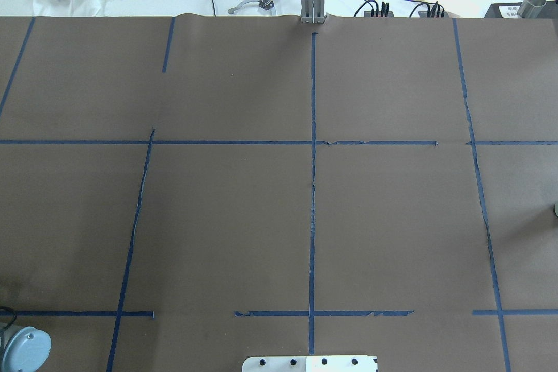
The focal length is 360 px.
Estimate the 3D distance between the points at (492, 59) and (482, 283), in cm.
60.8
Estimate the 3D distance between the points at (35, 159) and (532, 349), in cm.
119.8
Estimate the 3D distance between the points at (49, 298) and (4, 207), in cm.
24.9
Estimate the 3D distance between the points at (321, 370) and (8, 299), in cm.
67.1
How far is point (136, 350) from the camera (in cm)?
73.0
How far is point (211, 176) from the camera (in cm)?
86.5
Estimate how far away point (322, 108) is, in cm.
93.4
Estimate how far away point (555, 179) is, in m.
0.865
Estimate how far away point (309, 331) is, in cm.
74.3
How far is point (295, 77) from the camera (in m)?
0.968
